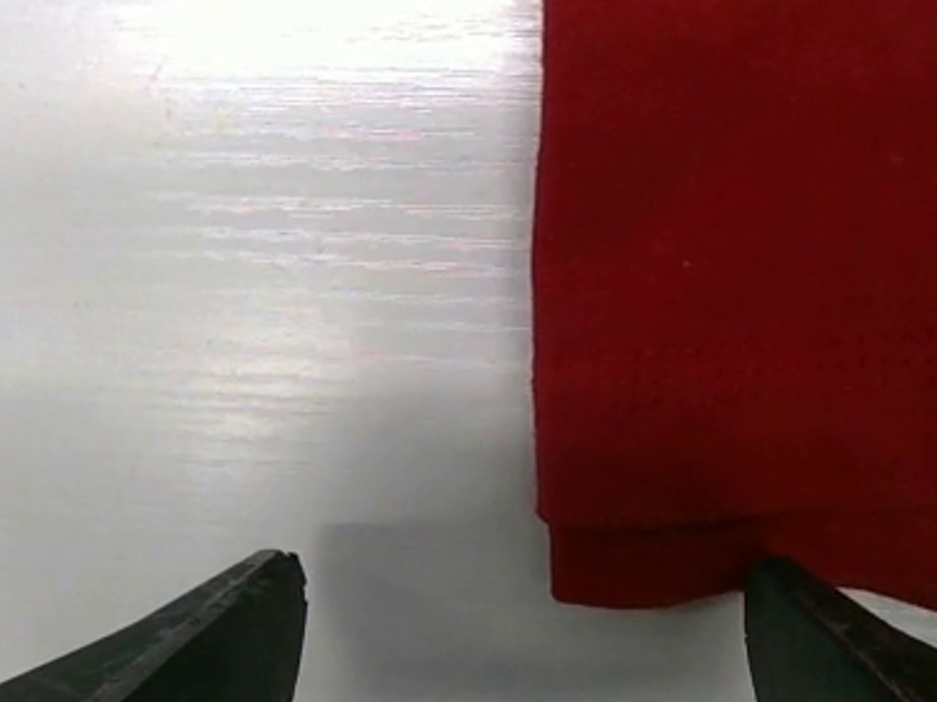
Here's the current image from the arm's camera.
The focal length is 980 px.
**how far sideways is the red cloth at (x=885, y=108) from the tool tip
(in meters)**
right 0.048 m

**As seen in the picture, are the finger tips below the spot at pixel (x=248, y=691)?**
no

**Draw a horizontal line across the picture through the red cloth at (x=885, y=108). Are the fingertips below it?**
yes

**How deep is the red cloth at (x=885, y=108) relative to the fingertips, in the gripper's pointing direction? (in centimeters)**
3.5 cm

